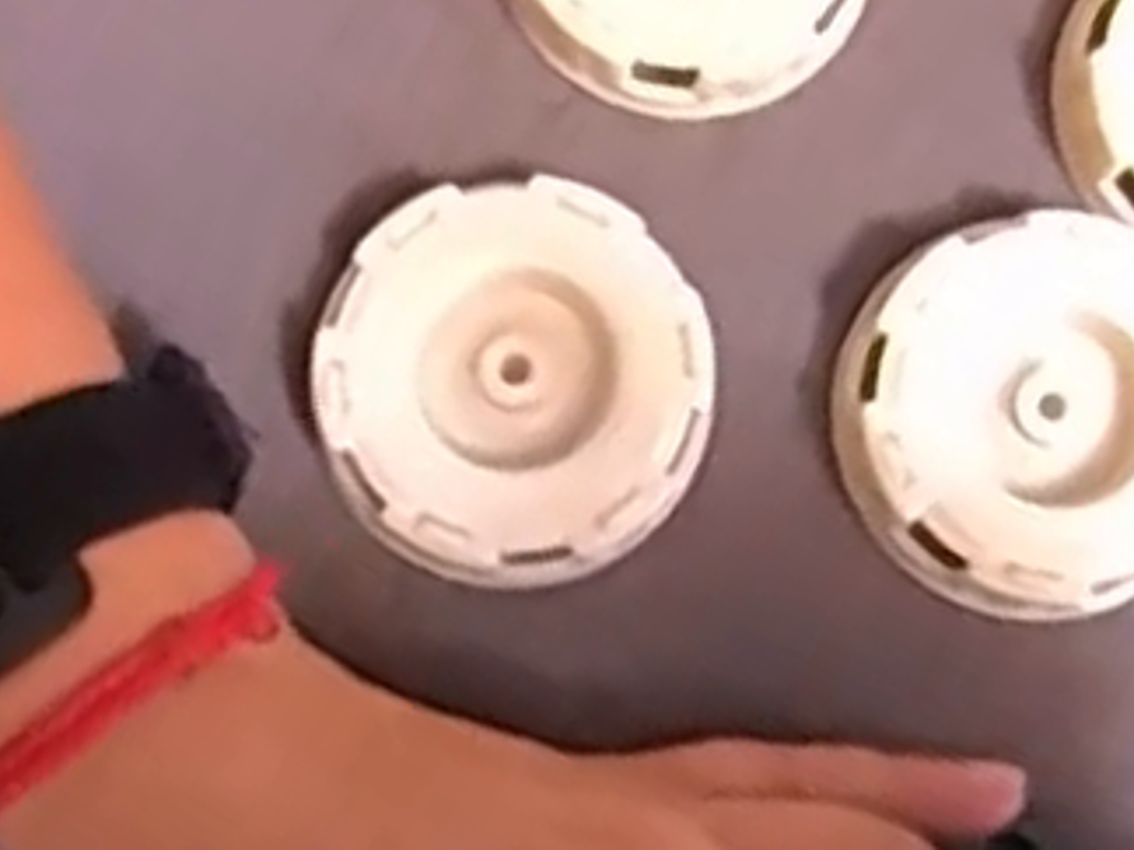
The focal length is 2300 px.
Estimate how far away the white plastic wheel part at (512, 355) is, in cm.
36.0
